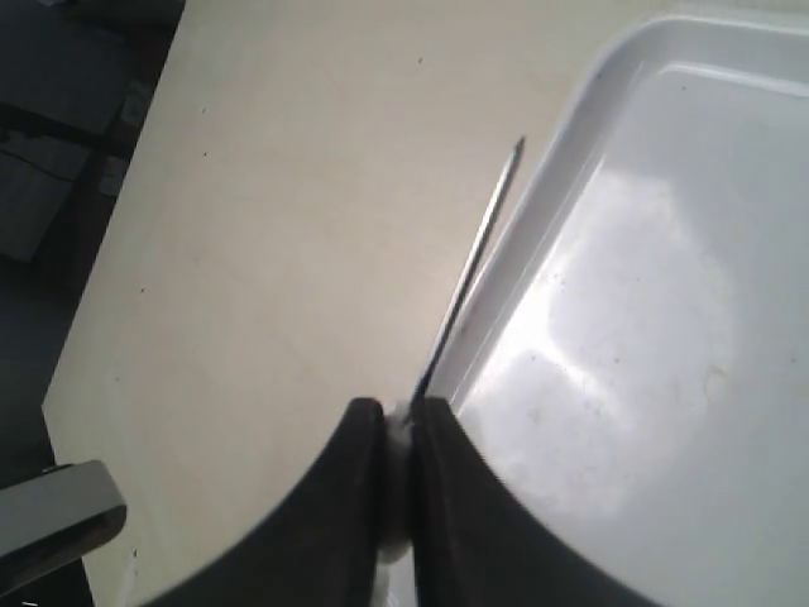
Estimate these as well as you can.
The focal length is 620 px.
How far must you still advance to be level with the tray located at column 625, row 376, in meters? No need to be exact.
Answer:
about 0.07 m
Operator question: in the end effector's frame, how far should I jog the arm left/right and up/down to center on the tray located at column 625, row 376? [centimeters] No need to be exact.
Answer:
right 7 cm, down 3 cm
